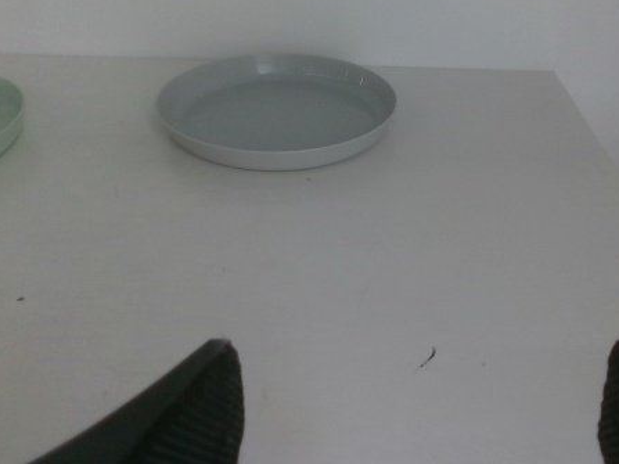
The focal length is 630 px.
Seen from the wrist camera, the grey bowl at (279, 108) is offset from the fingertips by 105 millimeters left.
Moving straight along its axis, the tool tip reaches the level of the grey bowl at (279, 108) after 427 millimeters.
